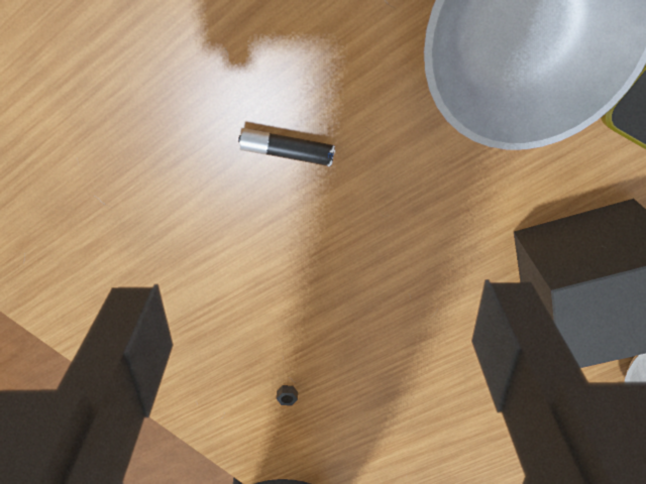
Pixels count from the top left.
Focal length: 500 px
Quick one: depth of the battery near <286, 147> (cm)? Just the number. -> 23.0
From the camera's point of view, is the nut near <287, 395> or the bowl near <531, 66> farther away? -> nut
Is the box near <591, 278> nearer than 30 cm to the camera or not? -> Yes.
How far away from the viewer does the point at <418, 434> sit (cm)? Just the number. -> 37.2
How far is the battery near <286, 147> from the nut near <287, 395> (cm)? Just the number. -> 18.8
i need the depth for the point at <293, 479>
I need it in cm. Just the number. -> 40.1
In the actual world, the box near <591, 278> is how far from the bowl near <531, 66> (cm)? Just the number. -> 10.0
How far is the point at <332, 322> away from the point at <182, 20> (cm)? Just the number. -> 18.5
